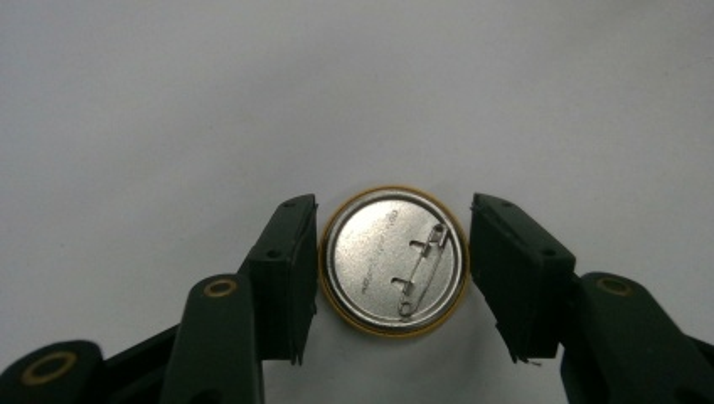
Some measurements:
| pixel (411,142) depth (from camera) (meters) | 0.130 |
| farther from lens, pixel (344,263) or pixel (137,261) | pixel (137,261) |
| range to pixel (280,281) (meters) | 0.068 |
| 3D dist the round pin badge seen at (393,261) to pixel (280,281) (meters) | 0.035 |
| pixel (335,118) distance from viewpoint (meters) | 0.133 |
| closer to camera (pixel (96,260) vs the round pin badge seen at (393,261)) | round pin badge seen at (393,261) |
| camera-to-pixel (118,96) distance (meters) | 0.137 |
